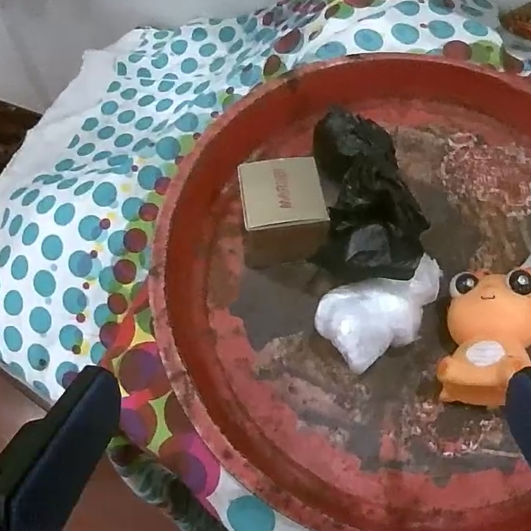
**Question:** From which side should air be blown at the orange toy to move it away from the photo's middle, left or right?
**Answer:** left

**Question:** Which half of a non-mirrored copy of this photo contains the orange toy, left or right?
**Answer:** right

